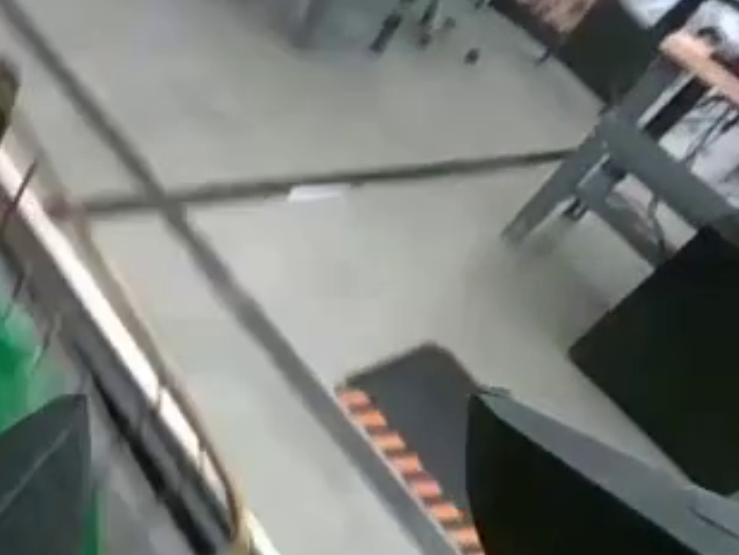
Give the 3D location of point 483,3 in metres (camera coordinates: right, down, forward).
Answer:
(0.599, -1.501, 4.526)

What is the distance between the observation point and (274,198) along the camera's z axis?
2189mm

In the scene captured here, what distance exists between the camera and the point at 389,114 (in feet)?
10.01

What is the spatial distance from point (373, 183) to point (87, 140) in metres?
0.99

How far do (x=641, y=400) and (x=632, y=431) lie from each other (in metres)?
0.09

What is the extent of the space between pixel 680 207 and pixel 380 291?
101.6 centimetres

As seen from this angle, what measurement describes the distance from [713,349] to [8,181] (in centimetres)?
218.2

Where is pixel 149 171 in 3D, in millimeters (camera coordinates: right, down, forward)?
(-559, -270, 1940)

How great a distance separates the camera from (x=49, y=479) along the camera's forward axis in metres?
0.08

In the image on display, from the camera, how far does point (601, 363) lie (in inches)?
95.78

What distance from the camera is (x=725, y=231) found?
2.23 metres

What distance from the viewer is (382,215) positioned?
8.128 ft

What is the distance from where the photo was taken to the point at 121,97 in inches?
82.61

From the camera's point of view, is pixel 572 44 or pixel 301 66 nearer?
pixel 301 66

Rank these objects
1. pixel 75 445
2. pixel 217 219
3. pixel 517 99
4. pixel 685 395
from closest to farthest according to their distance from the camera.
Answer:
pixel 75 445
pixel 217 219
pixel 685 395
pixel 517 99

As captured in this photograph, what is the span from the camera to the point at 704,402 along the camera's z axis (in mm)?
2308

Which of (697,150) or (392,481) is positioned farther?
(697,150)

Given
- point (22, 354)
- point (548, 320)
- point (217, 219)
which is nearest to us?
point (22, 354)

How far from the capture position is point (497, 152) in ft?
11.13

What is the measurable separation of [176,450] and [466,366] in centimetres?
183.6

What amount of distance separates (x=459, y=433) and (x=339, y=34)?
1953 mm

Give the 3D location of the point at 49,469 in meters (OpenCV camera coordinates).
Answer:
(-0.034, 0.020, 0.078)

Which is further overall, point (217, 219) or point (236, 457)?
point (217, 219)
